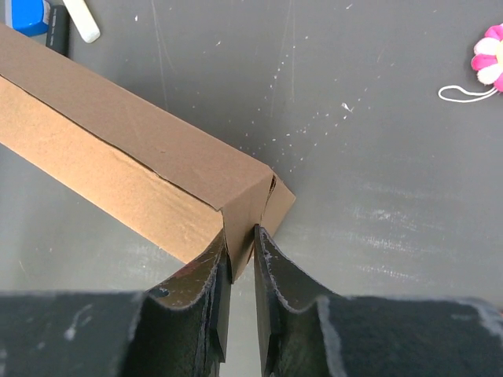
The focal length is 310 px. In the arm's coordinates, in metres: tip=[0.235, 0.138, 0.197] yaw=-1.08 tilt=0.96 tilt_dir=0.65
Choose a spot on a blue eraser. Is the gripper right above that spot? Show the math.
Blue eraser: at (27, 16)
Where the gripper would land: (244, 232)
Offset right in the image ≈ -0.317 m
Offset up in the image ≈ 0.253 m
Image right, in the arm's axes = (cos(yaw), sin(yaw)) = (cos(-1.08), sin(-1.08)) = (0.471, -0.882)
Image up, in the arm's axes = (-sin(yaw), cos(yaw)) = (0.882, 0.471)
Move = offset right * image right + offset up * image up = -0.317 * (0.471, -0.882) + 0.253 * (0.882, 0.471) = (0.074, 0.399) m
Goal = tip + move = (0.235, 0.138) + (0.074, 0.399) = (0.309, 0.537) m
Length of the move = sqrt(0.074^2 + 0.399^2) = 0.406 m
Lined up (within 0.02 m)? 0.406 >= 0.02, so no
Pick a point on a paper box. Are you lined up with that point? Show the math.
Paper box: at (168, 180)
Where the gripper would land: (244, 232)
Offset right in the image ≈ -0.033 m
Offset up in the image ≈ 0.025 m
Image right, in the arm's axes = (cos(yaw), sin(yaw)) = (cos(-1.08), sin(-1.08)) = (0.471, -0.882)
Image up, in the arm's axes = (-sin(yaw), cos(yaw)) = (0.882, 0.471)
Move = offset right * image right + offset up * image up = -0.033 * (0.471, -0.882) + 0.025 * (0.882, 0.471) = (0.007, 0.041) m
Goal = tip + move = (0.235, 0.138) + (0.007, 0.041) = (0.242, 0.179) m
Length of the move = sqrt(0.007^2 + 0.041^2) = 0.042 m
Lined up (within 0.02 m)? 0.042 >= 0.02, so no
